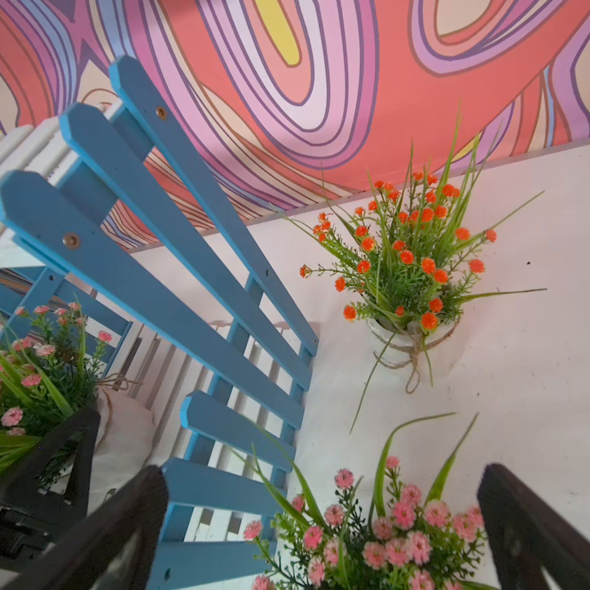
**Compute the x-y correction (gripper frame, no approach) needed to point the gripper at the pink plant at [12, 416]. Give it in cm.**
Left: 24.2 centimetres; down: 10.4 centimetres

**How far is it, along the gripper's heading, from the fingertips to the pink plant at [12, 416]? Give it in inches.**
4.8 inches

